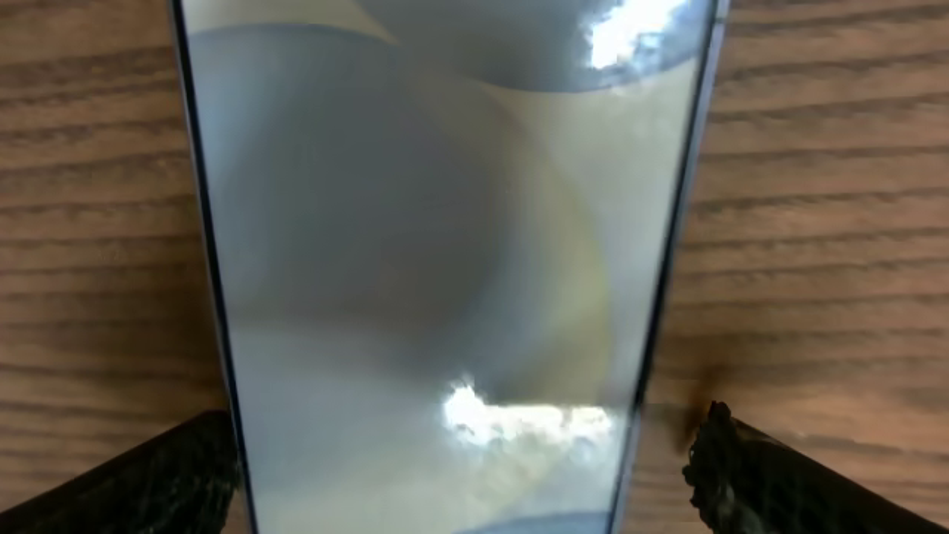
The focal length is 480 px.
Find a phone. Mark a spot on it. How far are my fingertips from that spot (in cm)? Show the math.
Where the fingertips would meet: at (470, 438), depth ≈ 9.5 cm
Phone: at (444, 254), depth ≈ 7.7 cm
Forward = object depth − fingertip depth = 7.7 − 9.5 = -1.8 cm
Right of the fingertips ≈ -0.4 cm
Down from the fingertips ≈ -3.6 cm
Distance = √(forward² + right² + down²) = √((-1.8)² + (-0.4)² + (-3.6)²) = 4.0 cm
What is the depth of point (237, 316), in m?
0.081
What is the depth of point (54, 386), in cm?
9.5
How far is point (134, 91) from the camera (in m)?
0.076
